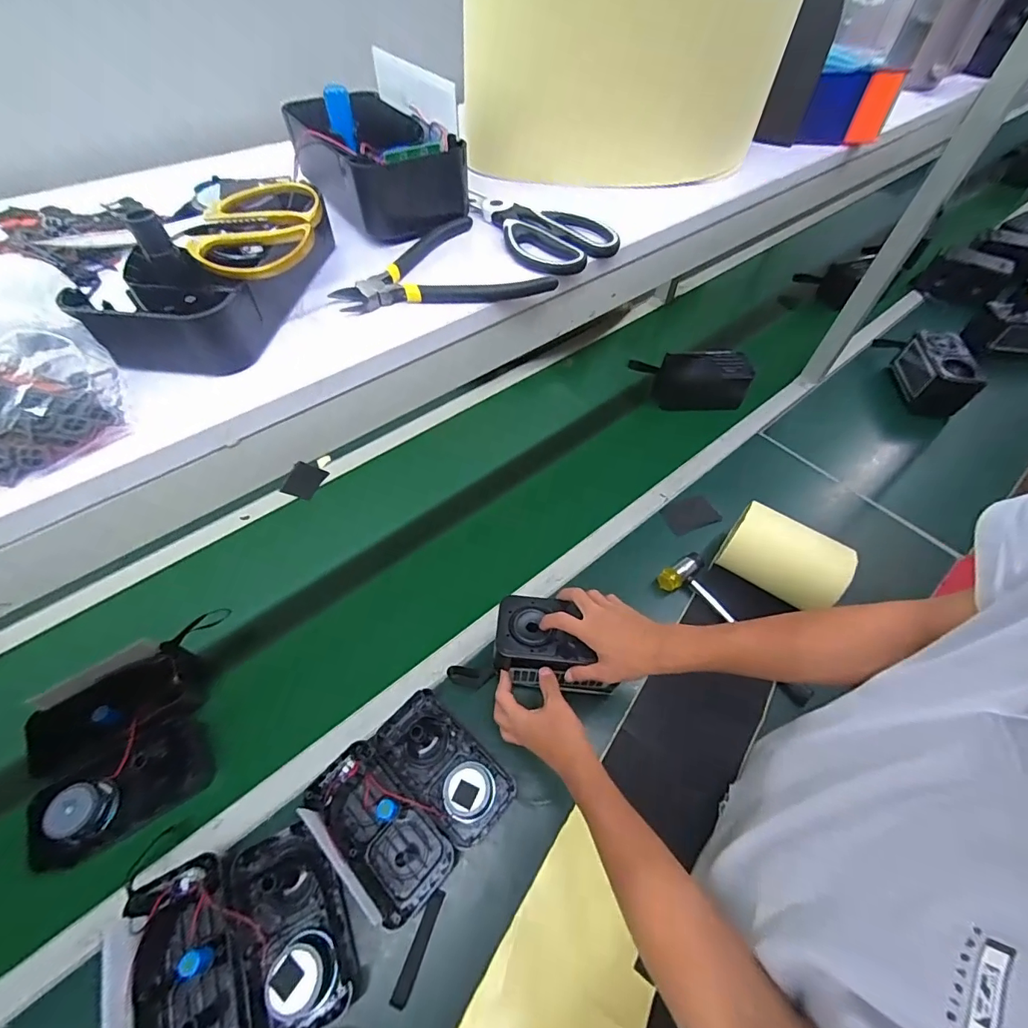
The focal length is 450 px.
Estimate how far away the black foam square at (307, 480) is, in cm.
30.3
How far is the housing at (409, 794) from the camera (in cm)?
54.7
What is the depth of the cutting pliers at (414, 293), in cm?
33.7
